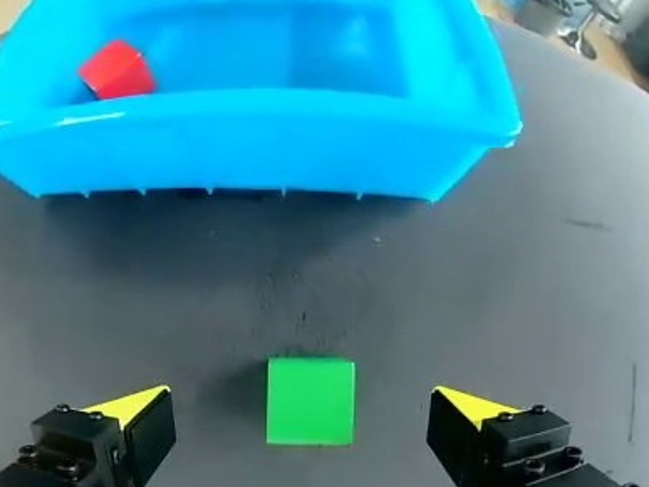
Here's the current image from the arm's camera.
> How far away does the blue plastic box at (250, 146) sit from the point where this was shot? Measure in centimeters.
11.9 cm
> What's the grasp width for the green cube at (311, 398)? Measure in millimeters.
30 mm
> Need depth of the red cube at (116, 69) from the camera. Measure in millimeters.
138 mm
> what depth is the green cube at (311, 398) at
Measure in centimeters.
11.5 cm
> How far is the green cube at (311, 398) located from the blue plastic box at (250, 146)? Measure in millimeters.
90 mm
